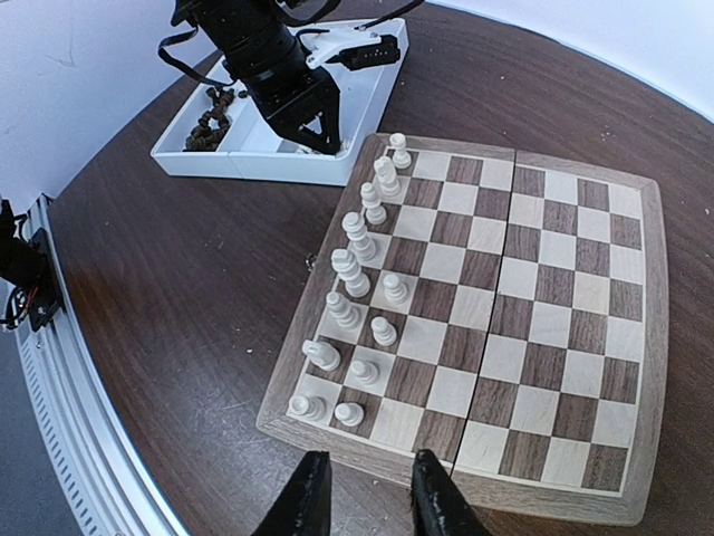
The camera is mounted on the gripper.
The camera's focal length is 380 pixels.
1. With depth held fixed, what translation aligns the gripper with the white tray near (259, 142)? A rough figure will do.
left: 5 inches, up: 2 inches
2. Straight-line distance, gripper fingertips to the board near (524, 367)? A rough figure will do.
7 inches
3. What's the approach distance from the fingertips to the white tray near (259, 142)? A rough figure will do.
15 inches
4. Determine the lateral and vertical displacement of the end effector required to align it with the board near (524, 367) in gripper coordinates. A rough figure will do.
right: 4 inches, down: 3 inches
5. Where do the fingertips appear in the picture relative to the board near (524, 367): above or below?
below
